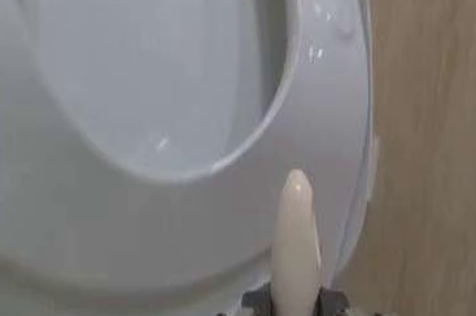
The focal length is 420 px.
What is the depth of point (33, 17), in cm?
27.5
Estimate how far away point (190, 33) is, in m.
0.339
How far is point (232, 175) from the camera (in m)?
0.310
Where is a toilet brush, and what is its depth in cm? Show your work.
Pixel: (296, 245)
Edge pixels: (273, 260), (322, 260)
Size in the image = 322 - 273 = 49 px
Actual size ≈ 2.2 cm
Depth = focal length × actual size / size in the image = 420 × 2.2 / 49 = 18.9 cm
